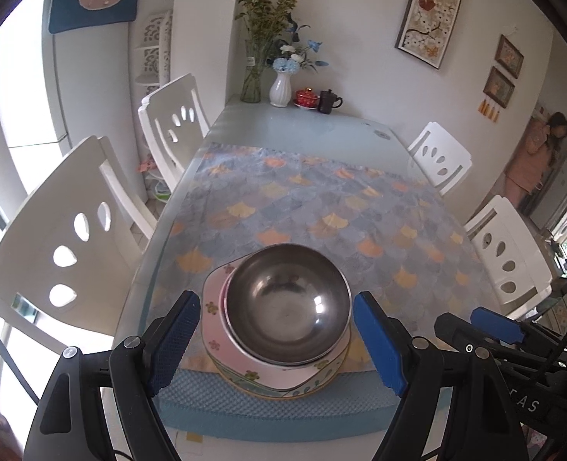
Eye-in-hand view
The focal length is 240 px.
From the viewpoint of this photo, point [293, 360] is 0.18 m away.
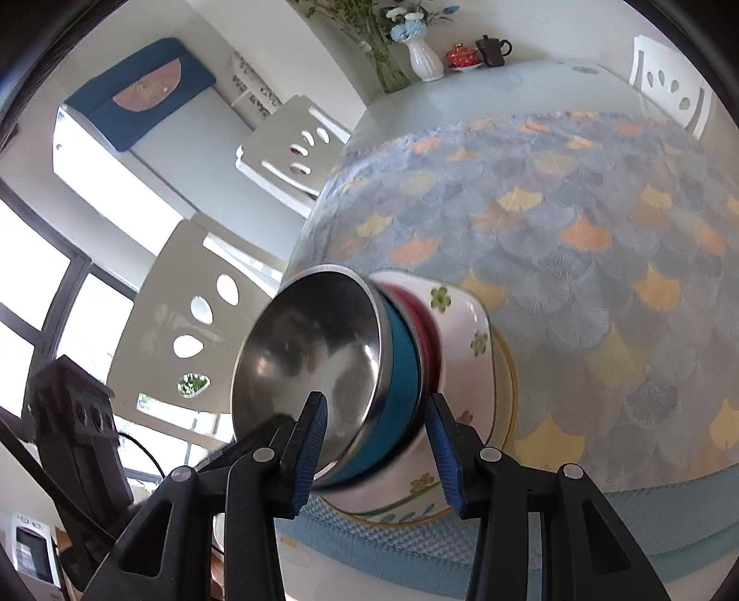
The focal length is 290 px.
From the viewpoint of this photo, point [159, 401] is 0.34 m away.
